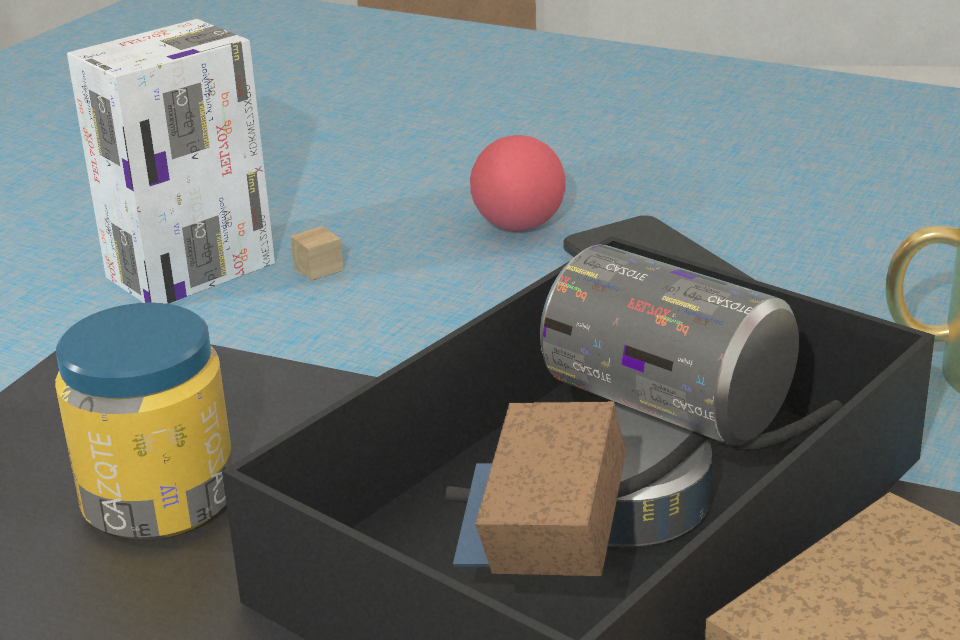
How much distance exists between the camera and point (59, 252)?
1.07 meters

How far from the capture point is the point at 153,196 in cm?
95.5

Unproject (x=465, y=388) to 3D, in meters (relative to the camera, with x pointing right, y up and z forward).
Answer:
(-0.008, -0.036, 0.805)

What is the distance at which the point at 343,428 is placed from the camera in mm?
735

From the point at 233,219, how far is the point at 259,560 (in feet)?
1.18

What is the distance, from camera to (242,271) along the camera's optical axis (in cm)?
102.1

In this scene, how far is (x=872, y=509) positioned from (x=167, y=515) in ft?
1.11

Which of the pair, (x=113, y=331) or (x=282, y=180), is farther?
(x=282, y=180)

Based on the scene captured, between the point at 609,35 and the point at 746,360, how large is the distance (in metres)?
2.56

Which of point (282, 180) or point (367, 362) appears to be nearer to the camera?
point (367, 362)

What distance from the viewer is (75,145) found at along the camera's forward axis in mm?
1244

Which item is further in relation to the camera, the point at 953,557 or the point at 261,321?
the point at 261,321

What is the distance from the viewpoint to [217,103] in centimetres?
96.2

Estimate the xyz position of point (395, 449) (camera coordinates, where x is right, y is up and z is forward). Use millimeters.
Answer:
(-43, -66, 773)

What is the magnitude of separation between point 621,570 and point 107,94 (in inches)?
17.28

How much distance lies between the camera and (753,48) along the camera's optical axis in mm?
3157

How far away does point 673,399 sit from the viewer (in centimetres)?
72.1
